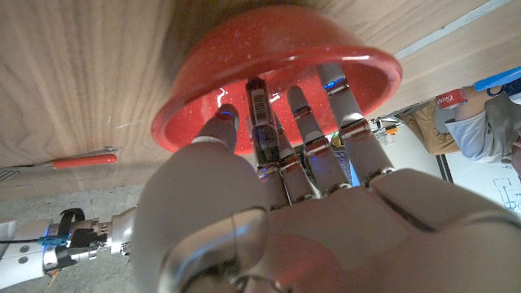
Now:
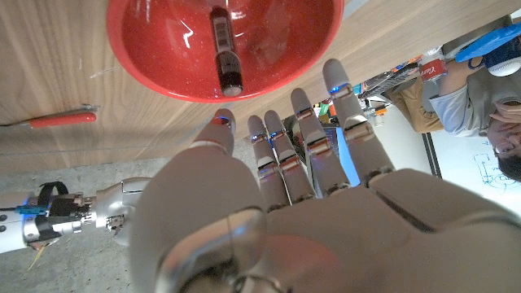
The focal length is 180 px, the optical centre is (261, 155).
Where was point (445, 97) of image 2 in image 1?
[462, 122]
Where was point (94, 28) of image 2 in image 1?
[127, 93]
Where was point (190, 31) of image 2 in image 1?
[222, 91]
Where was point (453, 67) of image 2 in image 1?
[470, 92]
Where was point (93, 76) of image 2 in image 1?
[119, 126]
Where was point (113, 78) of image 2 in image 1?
[138, 127]
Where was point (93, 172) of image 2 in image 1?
[105, 195]
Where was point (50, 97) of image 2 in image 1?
[75, 143]
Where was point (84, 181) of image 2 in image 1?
[96, 205]
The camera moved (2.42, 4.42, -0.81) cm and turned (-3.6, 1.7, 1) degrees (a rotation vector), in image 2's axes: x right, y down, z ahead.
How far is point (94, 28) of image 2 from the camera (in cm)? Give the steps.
Same point in image 1: (127, 93)
Lens distortion: small, but non-square pixels can throw off triangulation
Depth by eye ≈ 15.4 cm
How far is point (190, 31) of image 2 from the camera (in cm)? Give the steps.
Same point in image 1: (222, 91)
Lens distortion: small, but non-square pixels can throw off triangulation
Depth by eye ≈ 17.0 cm
